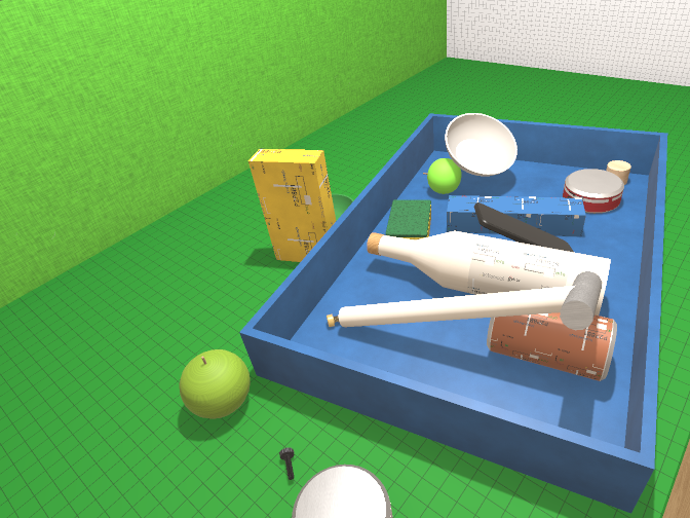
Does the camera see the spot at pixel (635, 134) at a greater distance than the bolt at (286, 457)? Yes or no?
Yes.
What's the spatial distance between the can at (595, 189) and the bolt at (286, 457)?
0.581 m.
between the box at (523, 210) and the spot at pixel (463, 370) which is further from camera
The box at (523, 210).
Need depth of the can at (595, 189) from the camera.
0.718 m.
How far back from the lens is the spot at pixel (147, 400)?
0.575 m.
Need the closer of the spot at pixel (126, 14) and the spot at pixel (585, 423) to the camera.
The spot at pixel (585, 423).
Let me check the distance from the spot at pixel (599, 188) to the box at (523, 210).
0.133 m.
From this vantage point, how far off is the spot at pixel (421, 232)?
0.697 m.
